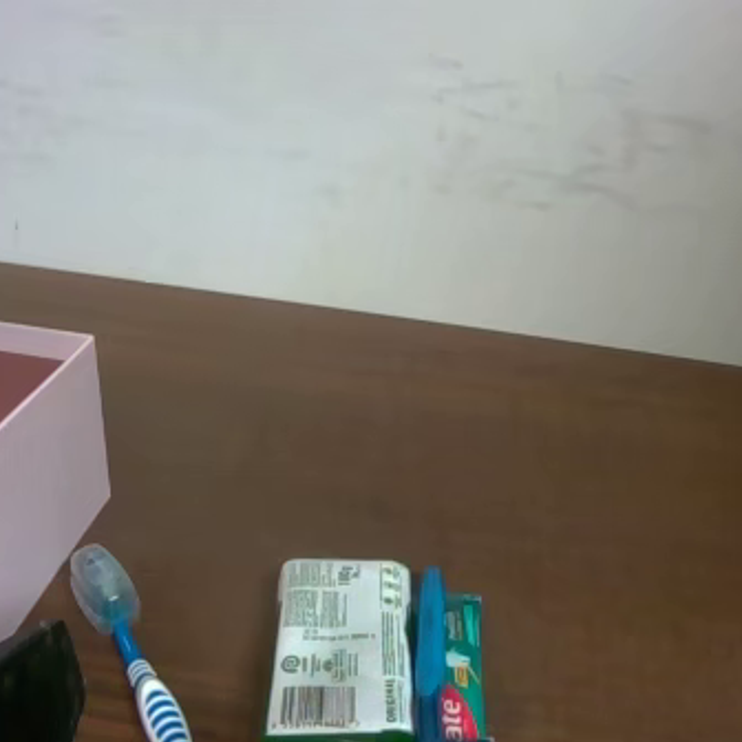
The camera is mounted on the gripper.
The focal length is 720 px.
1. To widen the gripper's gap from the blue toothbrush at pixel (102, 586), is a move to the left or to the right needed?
right
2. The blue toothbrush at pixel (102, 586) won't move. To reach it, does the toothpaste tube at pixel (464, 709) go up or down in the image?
up
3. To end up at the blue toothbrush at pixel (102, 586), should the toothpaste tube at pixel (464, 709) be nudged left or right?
left
